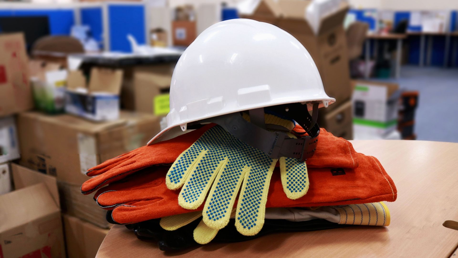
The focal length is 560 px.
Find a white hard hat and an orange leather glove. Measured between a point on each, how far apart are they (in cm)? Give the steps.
White hard hat: at (241, 72), depth ≈ 67.5 cm
Orange leather glove: at (321, 192), depth ≈ 66.9 cm
Difference across the image ≈ 17.2 cm
Depth difference = 67.5 − 66.9 = 0.6 cm
Straight-line distance = √(difference across the image² + depth difference²) = √(17.2² + 0.6²) = 17.2 cm
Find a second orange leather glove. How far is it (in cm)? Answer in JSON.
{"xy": [177, 144], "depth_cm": 72.3}
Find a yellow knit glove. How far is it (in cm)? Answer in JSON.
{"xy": [227, 178], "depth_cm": 67.0}
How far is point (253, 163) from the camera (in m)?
0.69
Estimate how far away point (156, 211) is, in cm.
64.8
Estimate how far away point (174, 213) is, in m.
0.65
